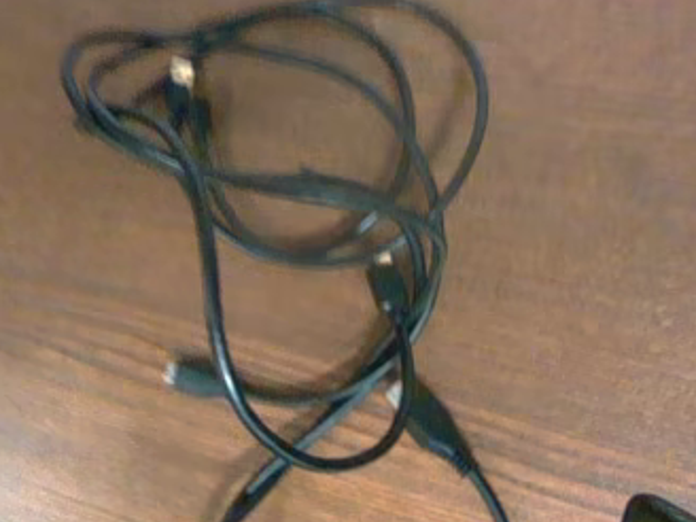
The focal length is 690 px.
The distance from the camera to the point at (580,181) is 34.6 centimeters.
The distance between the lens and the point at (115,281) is 37.5 centimeters.
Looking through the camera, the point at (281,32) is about 39.3 centimeters away.
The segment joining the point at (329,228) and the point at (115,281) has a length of 12.4 centimeters.
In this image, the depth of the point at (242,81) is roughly 39.0 centimeters.
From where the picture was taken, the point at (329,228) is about 36.1 centimeters away.
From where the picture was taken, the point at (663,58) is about 35.4 centimeters away.
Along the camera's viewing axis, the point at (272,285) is 35.9 centimeters out.
